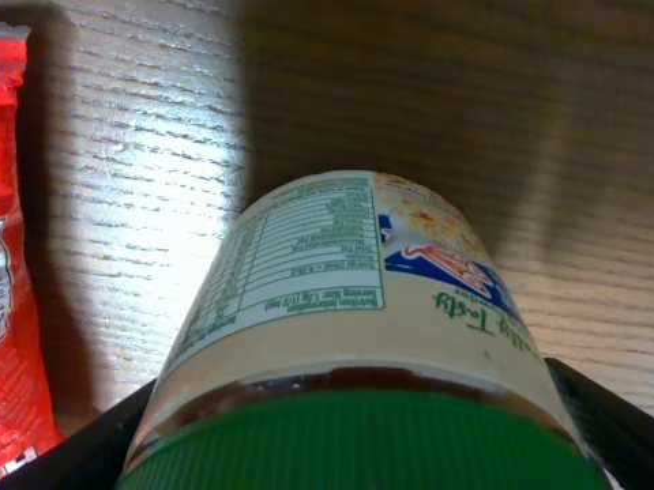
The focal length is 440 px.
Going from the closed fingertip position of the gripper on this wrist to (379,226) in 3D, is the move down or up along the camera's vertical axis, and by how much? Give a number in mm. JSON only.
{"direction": "up", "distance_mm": 38}

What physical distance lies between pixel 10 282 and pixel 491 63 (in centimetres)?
10.8

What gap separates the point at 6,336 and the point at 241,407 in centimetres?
7.8

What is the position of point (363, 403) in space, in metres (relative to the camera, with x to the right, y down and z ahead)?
(0.004, 0.017, 0.049)

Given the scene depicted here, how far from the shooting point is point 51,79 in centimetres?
9.0

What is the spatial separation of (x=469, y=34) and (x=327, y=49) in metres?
0.03

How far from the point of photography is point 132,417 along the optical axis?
0.08 meters

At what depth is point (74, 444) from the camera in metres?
0.07

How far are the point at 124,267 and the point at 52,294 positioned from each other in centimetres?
2.3

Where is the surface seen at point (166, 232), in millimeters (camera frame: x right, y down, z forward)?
(-38, -3, 108)

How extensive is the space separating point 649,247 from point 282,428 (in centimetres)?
10.5

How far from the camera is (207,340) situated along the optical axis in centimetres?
6.3

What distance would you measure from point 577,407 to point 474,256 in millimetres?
33

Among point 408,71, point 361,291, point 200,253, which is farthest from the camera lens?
point 200,253

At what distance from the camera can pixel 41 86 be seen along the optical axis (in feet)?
0.30

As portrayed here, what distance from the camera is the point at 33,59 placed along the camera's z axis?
8.8 cm

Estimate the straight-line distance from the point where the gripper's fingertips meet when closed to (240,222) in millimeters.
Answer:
46

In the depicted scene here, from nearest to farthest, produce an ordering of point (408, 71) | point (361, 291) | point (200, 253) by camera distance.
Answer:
point (361, 291) < point (408, 71) < point (200, 253)

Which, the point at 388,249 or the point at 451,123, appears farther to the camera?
the point at 451,123

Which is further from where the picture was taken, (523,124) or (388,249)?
(523,124)

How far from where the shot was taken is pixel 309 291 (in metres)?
0.06

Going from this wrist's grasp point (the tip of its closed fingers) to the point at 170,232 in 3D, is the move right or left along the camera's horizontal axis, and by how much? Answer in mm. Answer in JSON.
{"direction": "left", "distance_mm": 42}

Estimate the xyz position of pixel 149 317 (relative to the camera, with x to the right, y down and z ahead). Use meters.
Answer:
(-0.048, 0.020, 0.122)

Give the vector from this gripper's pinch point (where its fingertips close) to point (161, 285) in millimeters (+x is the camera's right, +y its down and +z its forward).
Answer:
(-47, -24, 21)

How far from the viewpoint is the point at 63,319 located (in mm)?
123

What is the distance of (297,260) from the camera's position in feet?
0.23
